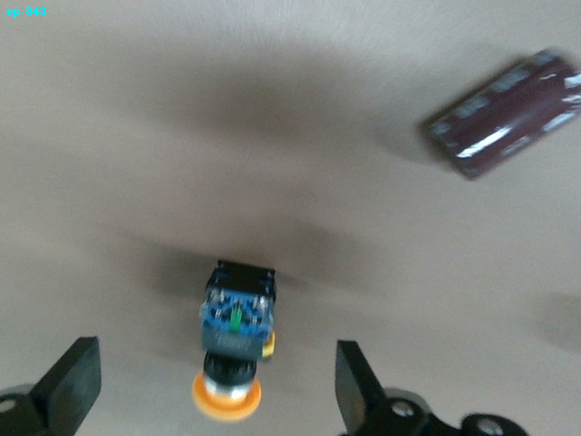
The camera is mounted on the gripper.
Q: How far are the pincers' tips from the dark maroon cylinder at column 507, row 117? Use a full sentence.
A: Measured from the fingertips, the dark maroon cylinder at column 507, row 117 is 14.6 centimetres away.
